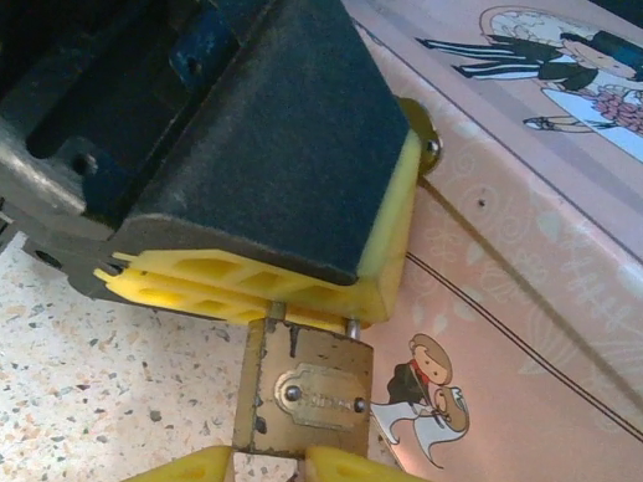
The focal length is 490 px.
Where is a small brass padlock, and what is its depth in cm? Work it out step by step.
Location: (305, 375)
Edges: (298, 457), (312, 328)
Span in pixels = √((312 − 298)² + (457 − 328)²) = 130 px
Actual span ≈ 2.5 cm
Distance = focal length × actual span / span in pixels = 490 × 2.5 / 130 = 9.4 cm
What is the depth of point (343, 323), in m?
0.11
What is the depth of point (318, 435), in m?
0.10
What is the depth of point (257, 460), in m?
0.14
